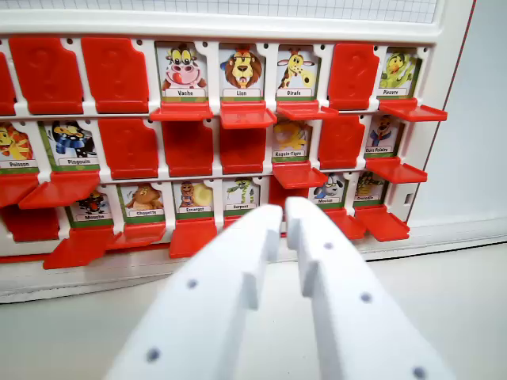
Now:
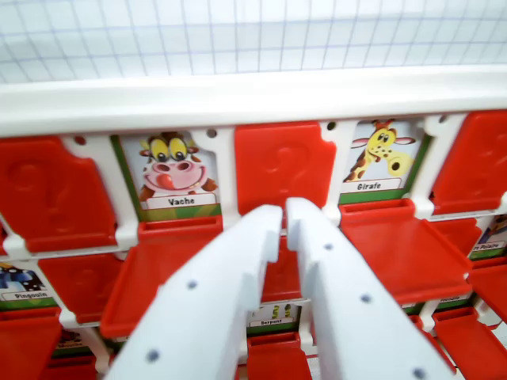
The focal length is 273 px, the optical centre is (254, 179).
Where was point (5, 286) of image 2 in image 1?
[64, 151]
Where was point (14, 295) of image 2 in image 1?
[67, 161]
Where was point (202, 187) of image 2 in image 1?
[197, 84]
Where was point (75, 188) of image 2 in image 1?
[132, 69]
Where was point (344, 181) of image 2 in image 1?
[278, 88]
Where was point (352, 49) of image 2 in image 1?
[271, 2]
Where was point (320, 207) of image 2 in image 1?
[264, 98]
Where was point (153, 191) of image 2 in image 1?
[170, 84]
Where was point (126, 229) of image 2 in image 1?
[154, 102]
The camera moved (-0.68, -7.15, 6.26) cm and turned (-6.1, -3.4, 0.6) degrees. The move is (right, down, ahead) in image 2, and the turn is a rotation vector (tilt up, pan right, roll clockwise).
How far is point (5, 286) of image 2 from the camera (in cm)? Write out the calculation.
Match in image 1: (64, 151)
Lens distortion: small
With the camera's turn undone = (64, 151) rotated by (6.1, 3.4, -0.6) degrees = (84, 125)
Parallax in y = 125 - 286 = -161 px
Pixels from centre = 125 - 179 = -54 px
Depth = (focal length × move down - pixels from centre × move ahead) / parallax = (273 × (-7.15) - (-54) × 6.26) / (-161) = (-1951.95 - (-338.04)) / (-161) = -1613.91 / (-161) = 10.0 cm
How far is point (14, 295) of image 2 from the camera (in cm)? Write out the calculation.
Match in image 1: (67, 161)
Lens distortion: small
With the camera's turn undone = (67, 161) rotated by (6.1, 3.4, -0.6) degrees = (88, 135)
Parallax in y = 135 - 295 = -160 px
Pixels from centre = 135 - 179 = -44 px
Depth = (focal length × move down - pixels from centre × move ahead) / parallax = (273 × (-7.15) - (-44) × 6.26) / (-160) = (-1951.95 - (-275.44)) / (-160) = -1676.51 / (-160) = 10.5 cm
